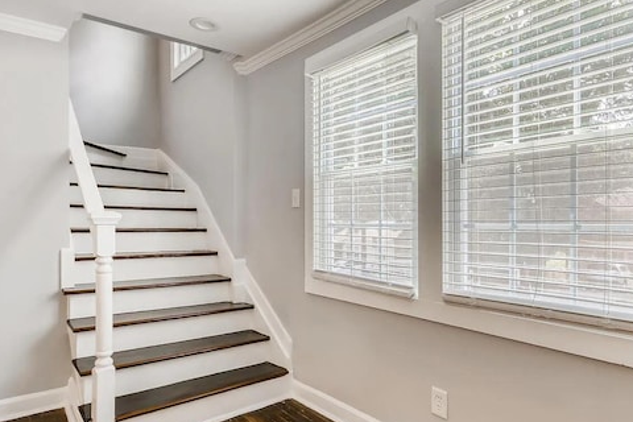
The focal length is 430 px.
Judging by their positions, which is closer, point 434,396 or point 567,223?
point 567,223

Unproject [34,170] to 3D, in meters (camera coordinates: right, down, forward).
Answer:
(-1.66, -0.23, 2.55)

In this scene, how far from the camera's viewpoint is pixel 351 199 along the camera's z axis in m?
2.36

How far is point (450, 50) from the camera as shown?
1.85 m

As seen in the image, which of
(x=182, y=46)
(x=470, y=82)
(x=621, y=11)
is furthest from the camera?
(x=182, y=46)

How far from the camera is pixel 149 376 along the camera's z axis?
91.9 inches

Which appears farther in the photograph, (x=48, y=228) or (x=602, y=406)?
(x=48, y=228)

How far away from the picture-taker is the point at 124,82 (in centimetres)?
449

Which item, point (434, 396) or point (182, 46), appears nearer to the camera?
point (434, 396)

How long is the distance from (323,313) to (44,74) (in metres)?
2.17

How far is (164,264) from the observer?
10.1 ft

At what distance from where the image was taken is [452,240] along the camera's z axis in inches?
72.1

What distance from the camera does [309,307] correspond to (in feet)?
8.63

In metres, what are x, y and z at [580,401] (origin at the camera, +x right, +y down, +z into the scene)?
(0.89, 0.64, 1.45)

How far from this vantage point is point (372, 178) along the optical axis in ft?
7.31

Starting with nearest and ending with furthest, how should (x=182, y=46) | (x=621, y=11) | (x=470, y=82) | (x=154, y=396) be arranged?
(x=621, y=11) < (x=470, y=82) < (x=154, y=396) < (x=182, y=46)

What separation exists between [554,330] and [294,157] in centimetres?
174

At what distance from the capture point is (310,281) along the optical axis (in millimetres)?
2592

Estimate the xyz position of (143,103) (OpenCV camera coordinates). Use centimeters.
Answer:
(-181, -112, 457)

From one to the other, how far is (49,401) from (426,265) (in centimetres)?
230

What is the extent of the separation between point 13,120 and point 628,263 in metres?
3.00

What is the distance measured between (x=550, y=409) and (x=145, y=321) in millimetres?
2047

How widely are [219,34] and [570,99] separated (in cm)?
198
